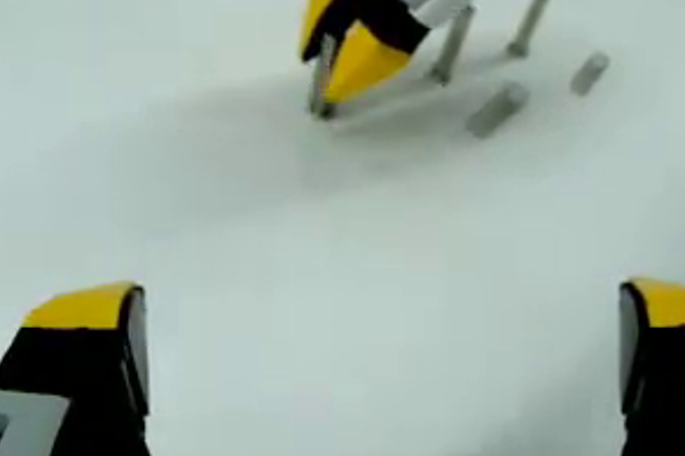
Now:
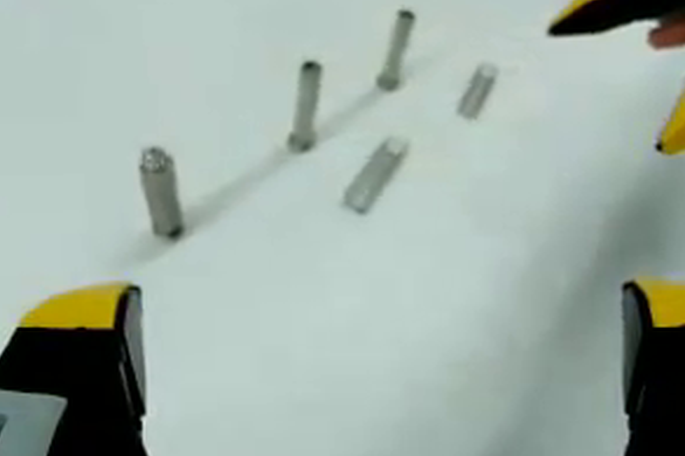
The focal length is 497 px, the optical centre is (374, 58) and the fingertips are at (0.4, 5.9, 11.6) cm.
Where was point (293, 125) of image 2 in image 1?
[437, 59]
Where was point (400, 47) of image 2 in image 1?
[532, 22]
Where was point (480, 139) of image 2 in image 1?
[586, 108]
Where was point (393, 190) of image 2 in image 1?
[509, 128]
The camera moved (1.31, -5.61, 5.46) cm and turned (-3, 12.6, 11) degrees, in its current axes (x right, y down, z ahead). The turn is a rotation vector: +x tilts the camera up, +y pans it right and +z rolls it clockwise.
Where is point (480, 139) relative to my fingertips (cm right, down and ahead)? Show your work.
Match in image 1: (586, 108)
Lens distortion: large, but it mostly cancels out here
Corrected for the turn = (586, 108) rotated by (3, -12.6, -11) degrees = (469, 51)
Disparity in y = 51 - 139 = -88 px
Pixels from centre = 51 - 58 = -7 px
Depth = (focal length · move down - pixels from centre · move ahead) / disparity = (497 · (-5.61) - (-7) · 5.46) / (-88) = (-2788.17 - (-38.22)) / (-88) = -2749.95 / (-88) = 31.2 cm
Right of the camera ≈ 6.8 cm
Down from the camera ≈ 5.2 cm
Offset = (right, down, depth) - fingertips = (6.8, 5.2, 31.2) - (0.4, 5.9, 11.6) = (6.4, -0.7, 19.6) cm
Would the fingertips close on that exact spot? no
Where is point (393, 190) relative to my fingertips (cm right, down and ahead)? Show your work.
Match in image 1: (509, 128)
Lens distortion: small
Corrected for the turn = (509, 128) rotated by (3, -12.6, -11) degrees = (405, 84)
Disparity in y = 84 - 190 = -106 px
Pixels from centre = 84 - 58 = 26 px
Depth = (focal length · move down - pixels from centre · move ahead) / disparity = (497 · (-5.61) - 26 · 5.46) / (-106) = (-2788.17 - 141.96) / (-106) = -2930.13 / (-106) = 27.6 cm
Right of the camera ≈ 1.1 cm
Down from the camera ≈ 7.5 cm
Offset = (right, down, depth) - fingertips = (1.1, 7.5, 27.6) - (0.4, 5.9, 11.6) = (0.7, 1.6, 16.0) cm
Would the fingertips close on that exact spot? no
